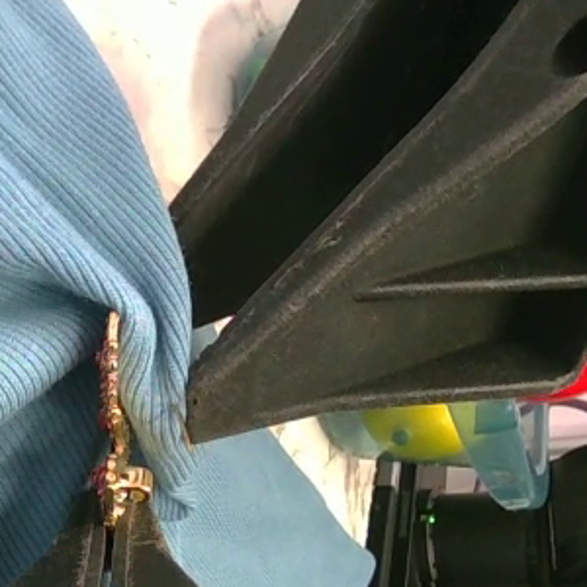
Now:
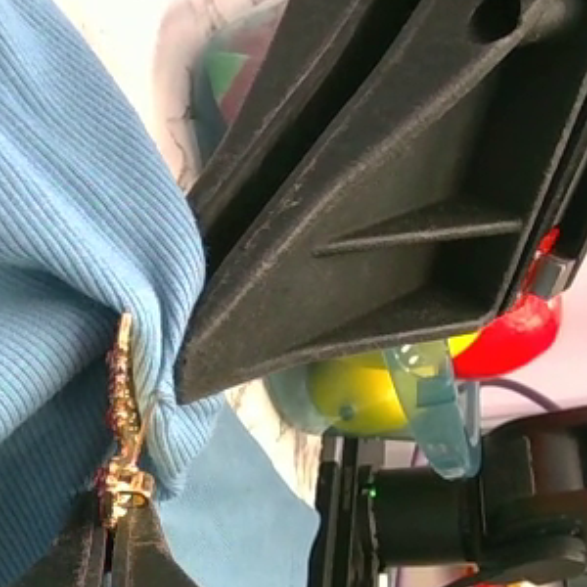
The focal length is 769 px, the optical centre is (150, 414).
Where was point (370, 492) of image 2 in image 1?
[429, 518]
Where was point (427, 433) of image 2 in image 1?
[486, 461]
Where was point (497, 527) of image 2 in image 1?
[569, 561]
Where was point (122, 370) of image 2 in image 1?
moved
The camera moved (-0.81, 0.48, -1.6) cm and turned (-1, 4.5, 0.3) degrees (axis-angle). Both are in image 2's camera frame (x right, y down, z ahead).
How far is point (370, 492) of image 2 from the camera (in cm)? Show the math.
Match in image 1: (429, 518)
Lens distortion: small
With the camera's turn undone = (429, 518) rotated by (1, -4.5, -0.3) degrees = (362, 501)
Parallax in y = 501 - 492 = 9 px, too small to triangulate
Depth ~ 47.0 cm
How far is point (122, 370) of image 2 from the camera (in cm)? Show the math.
Match in image 1: it moved, so can't triangulate
Depth ~ 12.2 cm
